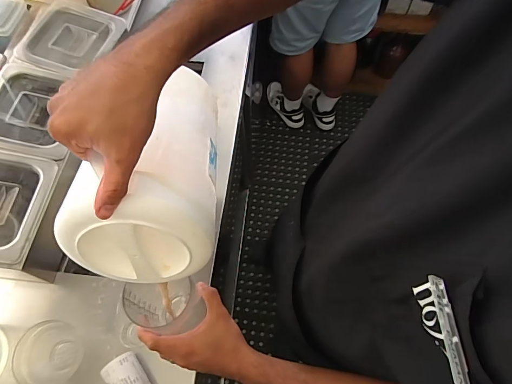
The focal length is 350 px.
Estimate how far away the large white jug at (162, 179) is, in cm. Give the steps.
Edge pixels: (183, 65), (183, 278)
Physical size ~ 26.3 cm
Apparent size = 278 - 65 = 213 px
Depth = focal length * physical size / apparent size = 350 * 26.3 / 213 = 43.2 cm
